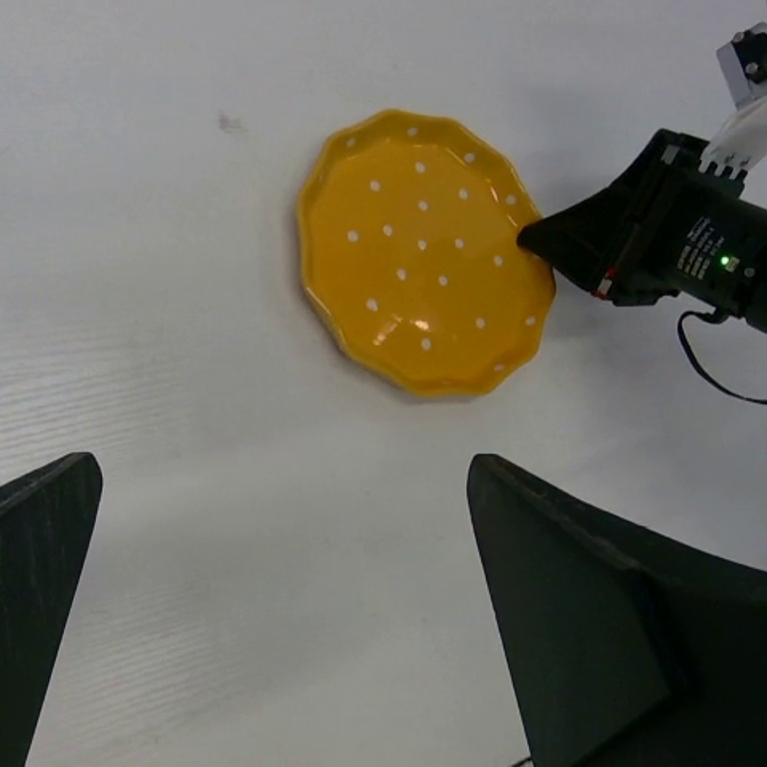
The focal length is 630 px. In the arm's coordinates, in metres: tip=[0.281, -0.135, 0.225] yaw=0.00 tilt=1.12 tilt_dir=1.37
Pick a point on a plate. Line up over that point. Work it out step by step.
Plate: at (421, 283)
Where the gripper would land: (150, 495)
Offset right in the image ≈ 0.165 m
Offset up in the image ≈ 0.141 m
Image right, in the arm's axes = (cos(yaw), sin(yaw)) = (cos(0.00), sin(0.00)) = (1.000, 0.000)
Image up, in the arm's axes = (-sin(yaw), cos(yaw)) = (0.000, 1.000)
Move = offset right · image right + offset up · image up = 0.165 · (1.000, 0.000) + 0.141 · (0.000, 1.000) = (0.165, 0.141) m
Target = tip + move = (0.281, -0.135) + (0.165, 0.141) = (0.446, 0.006) m
Distance to move = √(0.165² + 0.141²) = 0.217 m
Already lined up (within 0.02 m)? 0.217 ≥ 0.02, so no
